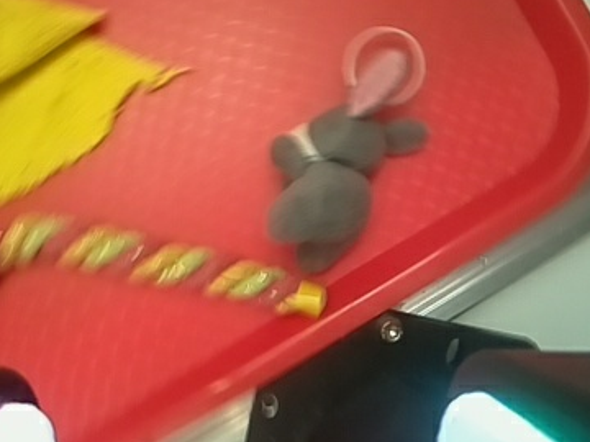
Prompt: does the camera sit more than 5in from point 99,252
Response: yes

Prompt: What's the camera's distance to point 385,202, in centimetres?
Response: 24.3cm

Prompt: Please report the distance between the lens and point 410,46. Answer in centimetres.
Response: 24.0cm

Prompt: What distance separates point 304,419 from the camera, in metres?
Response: 0.229m

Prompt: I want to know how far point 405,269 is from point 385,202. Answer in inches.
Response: 1.2in

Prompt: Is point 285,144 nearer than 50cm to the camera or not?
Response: yes

